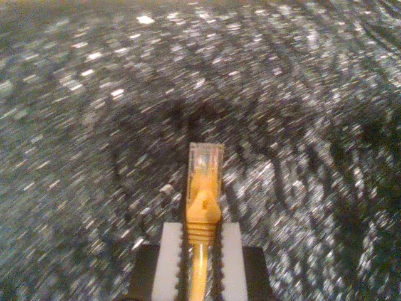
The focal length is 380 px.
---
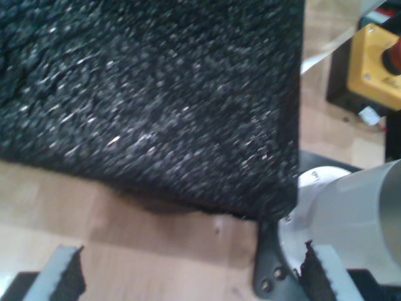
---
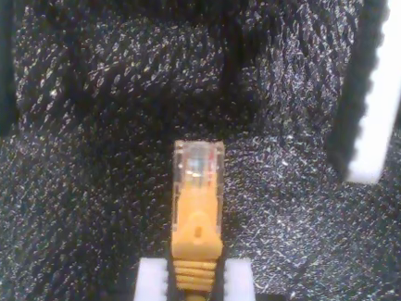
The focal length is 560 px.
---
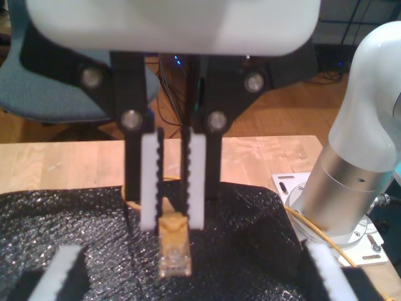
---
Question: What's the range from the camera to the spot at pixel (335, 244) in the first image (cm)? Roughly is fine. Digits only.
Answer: 22

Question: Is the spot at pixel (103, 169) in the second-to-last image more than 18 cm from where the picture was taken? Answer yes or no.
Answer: Yes

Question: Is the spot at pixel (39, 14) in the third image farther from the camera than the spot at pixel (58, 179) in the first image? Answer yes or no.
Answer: Yes

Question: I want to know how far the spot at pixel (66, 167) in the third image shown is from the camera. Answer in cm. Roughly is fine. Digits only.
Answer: 41

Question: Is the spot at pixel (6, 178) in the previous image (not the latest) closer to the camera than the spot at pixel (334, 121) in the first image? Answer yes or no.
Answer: No

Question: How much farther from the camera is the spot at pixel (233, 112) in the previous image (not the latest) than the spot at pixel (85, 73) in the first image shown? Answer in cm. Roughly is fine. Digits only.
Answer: 23

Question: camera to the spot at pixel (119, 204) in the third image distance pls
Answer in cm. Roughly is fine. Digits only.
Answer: 40

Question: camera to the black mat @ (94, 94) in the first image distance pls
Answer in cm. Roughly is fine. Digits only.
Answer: 18

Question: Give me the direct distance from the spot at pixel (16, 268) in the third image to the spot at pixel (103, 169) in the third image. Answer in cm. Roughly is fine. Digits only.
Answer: 9

